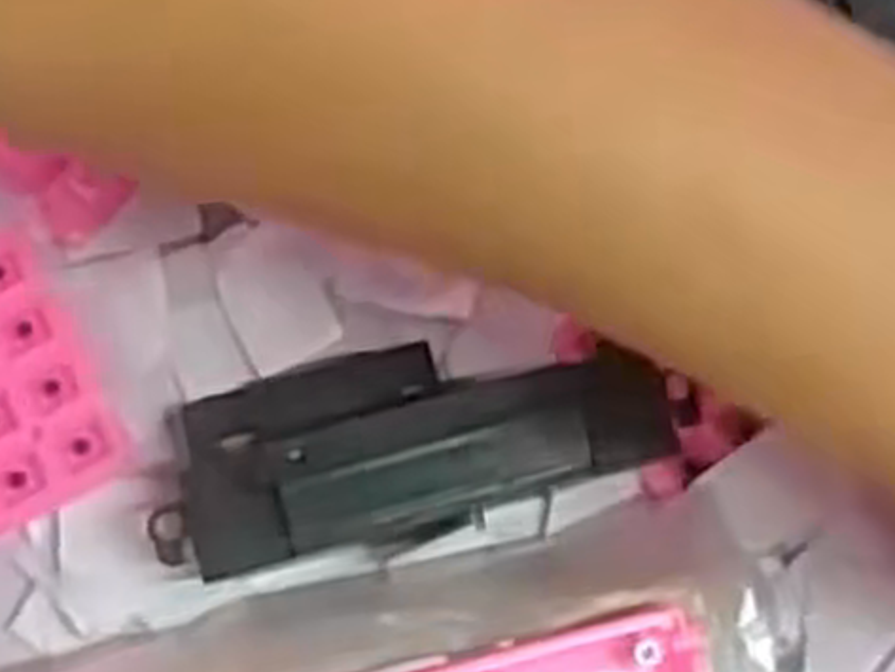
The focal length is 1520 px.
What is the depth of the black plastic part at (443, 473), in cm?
30.7
